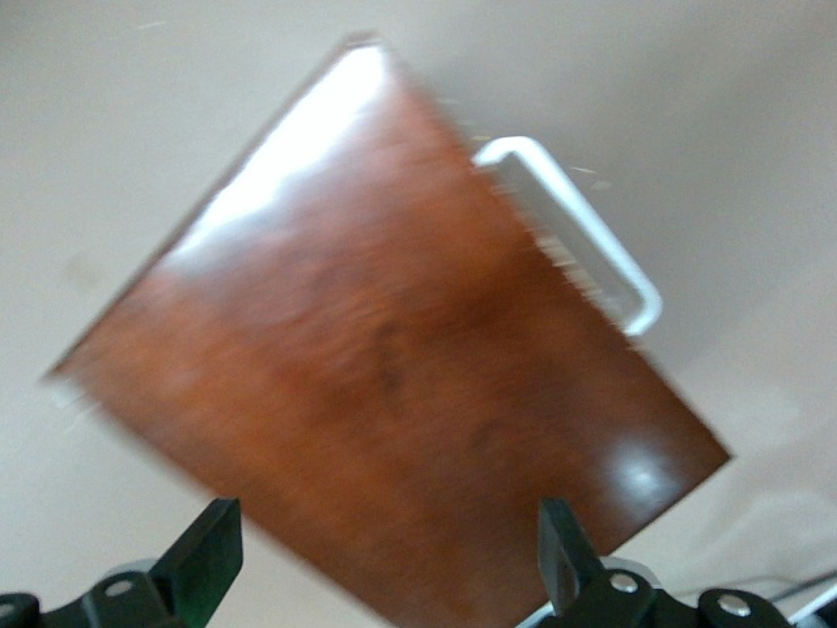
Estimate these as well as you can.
Operator: The white handle right of the gripper? Answer yes or no.
Robot: Yes
Operator: What's the distance to the white handle from the camera position?
Robot: Approx. 34.0 cm
Operator: you need to point at the white handle - up or down in your camera picture?
Robot: Up
